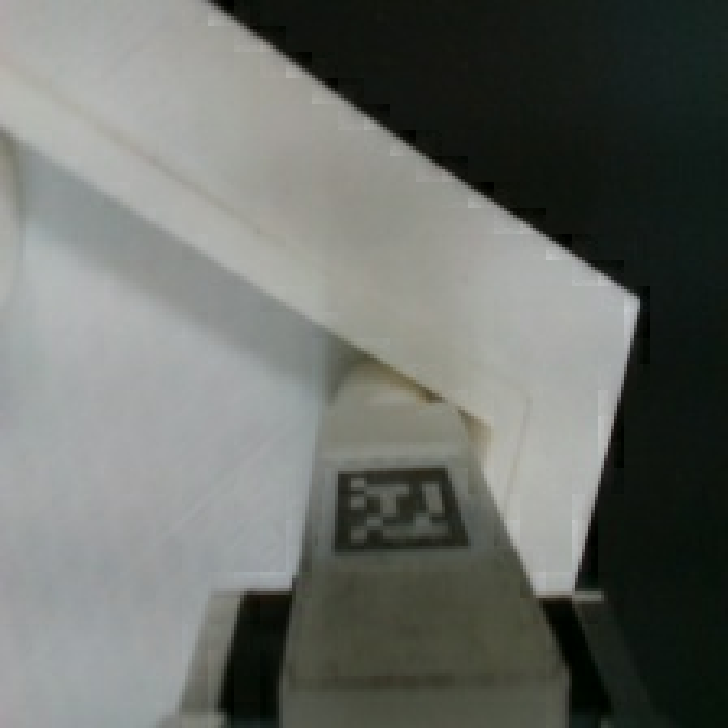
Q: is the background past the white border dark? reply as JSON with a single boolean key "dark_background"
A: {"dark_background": true}
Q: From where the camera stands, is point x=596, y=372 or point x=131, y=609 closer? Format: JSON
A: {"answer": "point x=596, y=372"}
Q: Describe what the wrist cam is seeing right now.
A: A pale gripper finger with a black-and-white square marker reaches up from the bottom of the frame, its tip near the inside corner of a white raised border. The border surrounds a smooth whitish surface on the left, and everything beyond it on the right is dark. The image is a bit blurry.
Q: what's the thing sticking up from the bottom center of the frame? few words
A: a gripper finger
